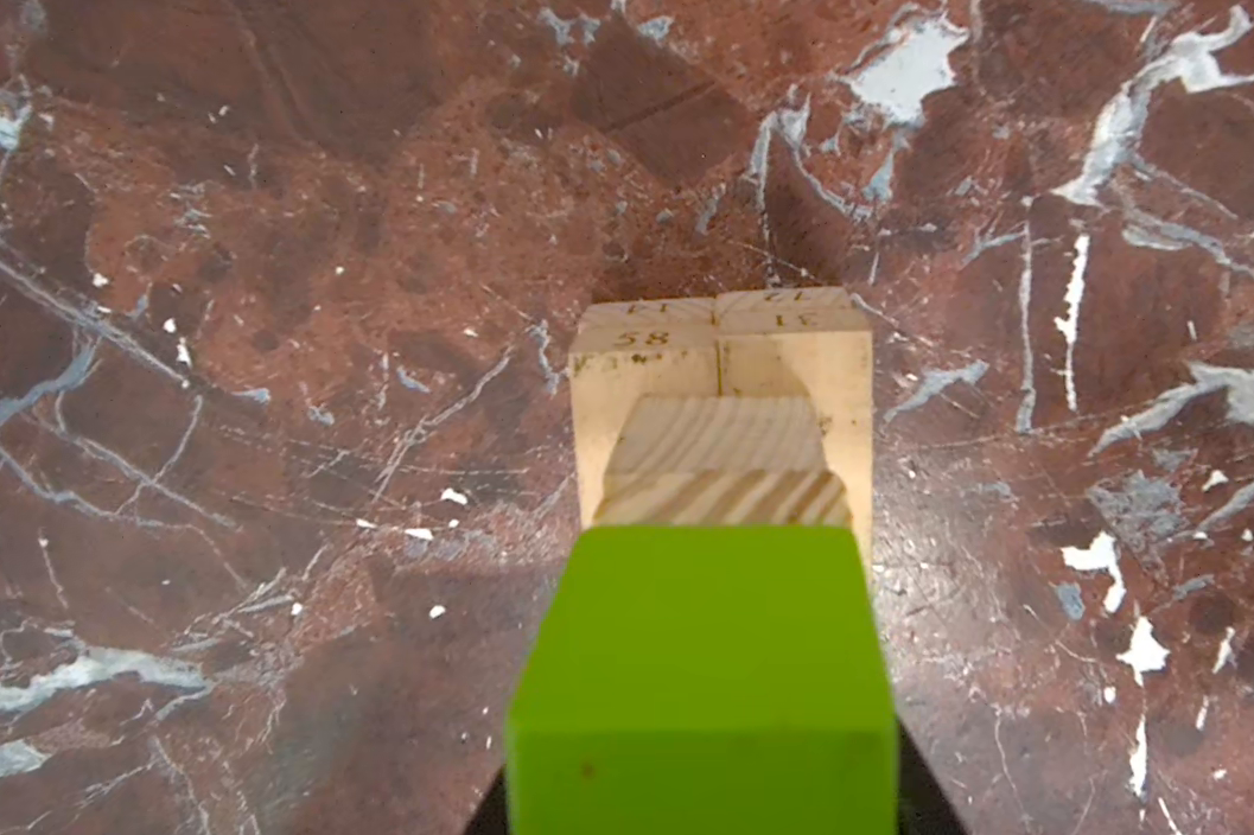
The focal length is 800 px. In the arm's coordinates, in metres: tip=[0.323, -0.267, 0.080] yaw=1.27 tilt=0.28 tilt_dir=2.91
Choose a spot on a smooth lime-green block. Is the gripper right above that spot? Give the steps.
Smooth lime-green block: at (702, 721)
Spot straight below the gripper: (725, 493)
Offset right in the image ≈ -0.001 m
Offset up in the image ≈ 0.027 m (measured parallel to the ground, though from here the point appears below the landing spot)
Image right, in the arm's axes = (cos(yaw), sin(yaw)) = (cos(1.27), sin(1.27)) = (0.296, 0.955)
Image up, in the arm's axes = (-sin(yaw), cos(yaw)) = (-0.955, 0.296)
Move = offset right · image right + offset up · image up = -0.001 · (0.296, 0.955) + 0.027 · (-0.955, 0.296) = (-0.026, 0.007) m
Goal = tip + move = (0.323, -0.267) + (-0.026, 0.007) = (0.297, -0.260) m
Distance to move = √((-0.026)² + 0.007²) = 0.027 m
Lined up (within 0.02 m)? 0.027 ≥ 0.02, so no
